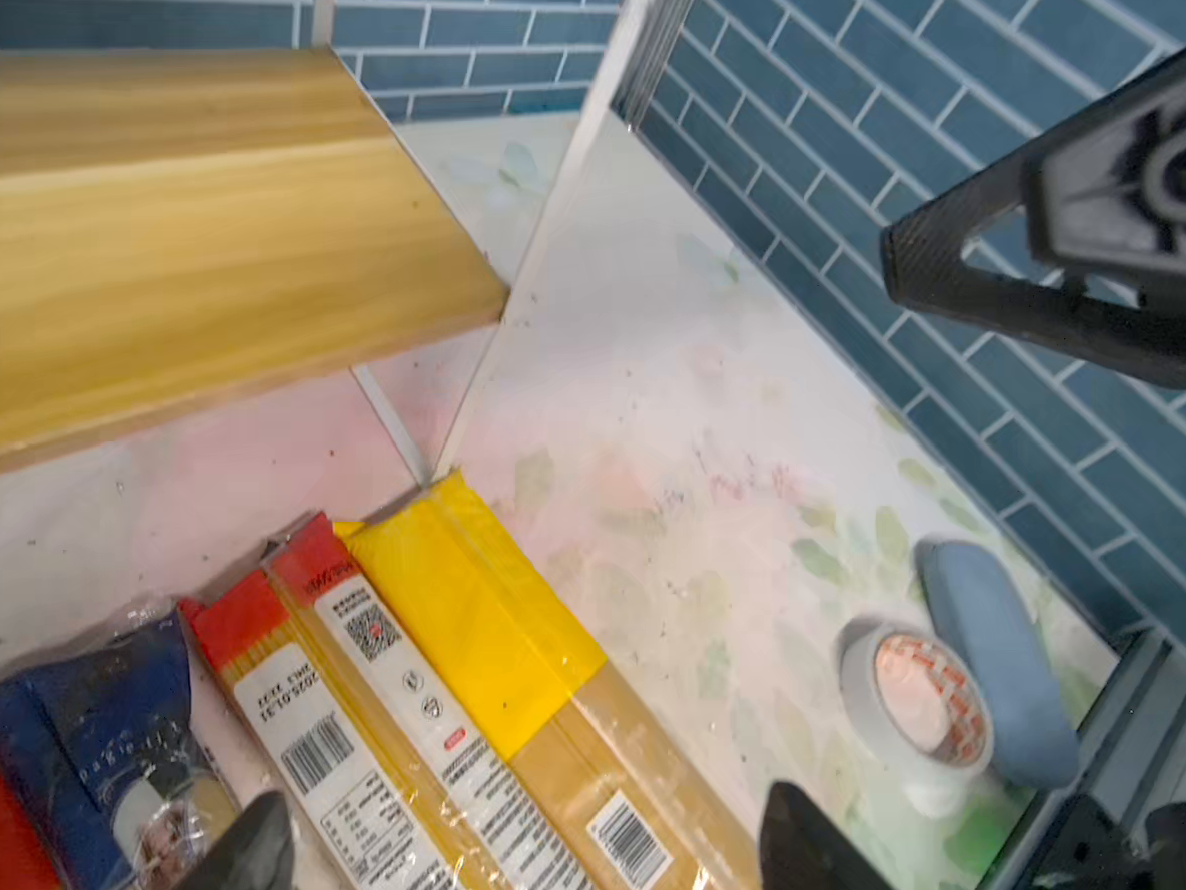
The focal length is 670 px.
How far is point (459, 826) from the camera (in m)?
0.304
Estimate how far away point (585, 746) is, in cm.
34.4
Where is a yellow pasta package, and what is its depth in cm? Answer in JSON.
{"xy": [658, 838], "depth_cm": 33.8}
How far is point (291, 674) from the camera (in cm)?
31.6
